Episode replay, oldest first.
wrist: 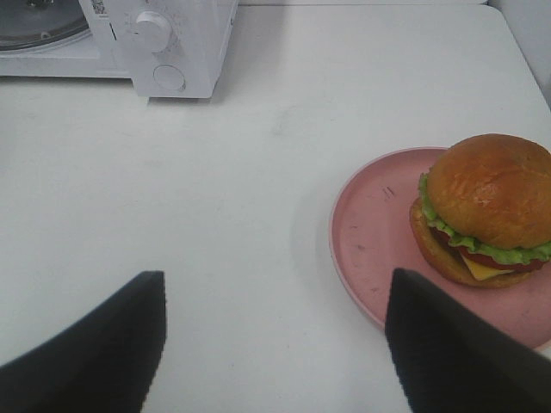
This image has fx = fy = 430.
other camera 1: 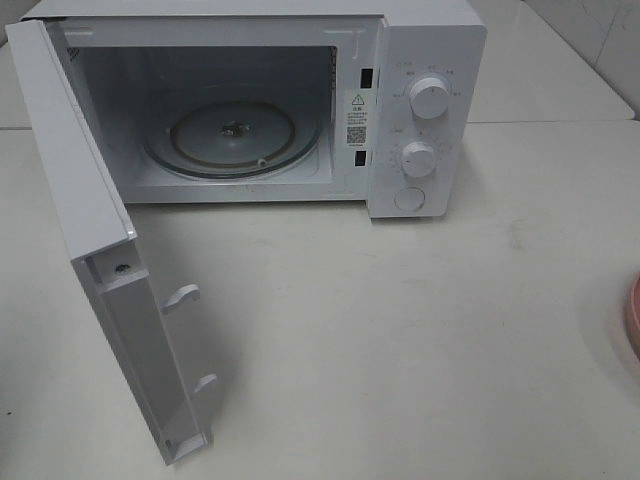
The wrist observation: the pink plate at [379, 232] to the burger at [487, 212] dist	11.4 cm
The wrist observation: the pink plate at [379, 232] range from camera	38.9 cm
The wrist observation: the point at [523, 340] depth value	32.0 cm
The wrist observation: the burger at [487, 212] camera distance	28.8 cm
